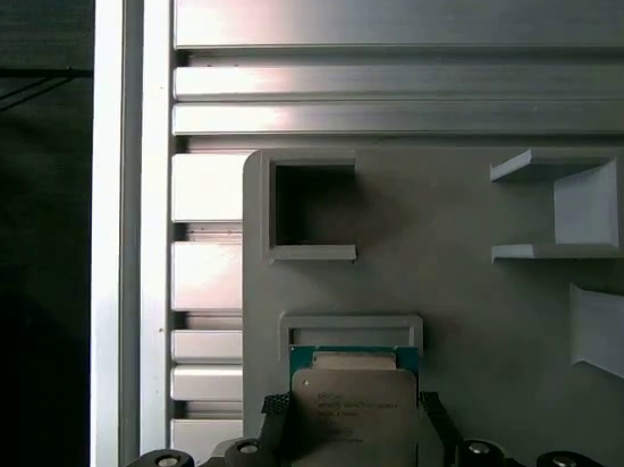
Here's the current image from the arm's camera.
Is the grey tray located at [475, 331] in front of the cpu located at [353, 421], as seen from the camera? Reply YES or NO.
NO
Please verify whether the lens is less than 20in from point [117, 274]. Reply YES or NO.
YES
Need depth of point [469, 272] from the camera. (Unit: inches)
7.5in
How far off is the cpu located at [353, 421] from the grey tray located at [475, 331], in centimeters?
7.2cm
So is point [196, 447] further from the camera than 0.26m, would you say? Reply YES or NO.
NO
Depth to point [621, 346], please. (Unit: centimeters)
15.9cm
